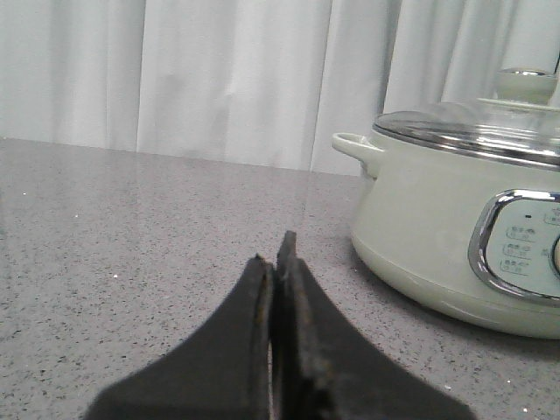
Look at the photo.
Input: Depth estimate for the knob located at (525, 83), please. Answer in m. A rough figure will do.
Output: 0.36 m.
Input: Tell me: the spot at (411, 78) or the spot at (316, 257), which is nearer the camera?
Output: The spot at (316, 257).
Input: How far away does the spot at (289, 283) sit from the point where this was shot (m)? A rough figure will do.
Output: 0.11 m.
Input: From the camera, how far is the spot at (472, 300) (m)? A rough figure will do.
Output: 0.30 m.
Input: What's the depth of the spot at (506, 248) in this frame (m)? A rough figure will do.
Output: 0.28 m.
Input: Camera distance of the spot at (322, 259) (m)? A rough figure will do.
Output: 0.42 m.
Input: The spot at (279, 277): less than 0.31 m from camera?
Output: Yes.
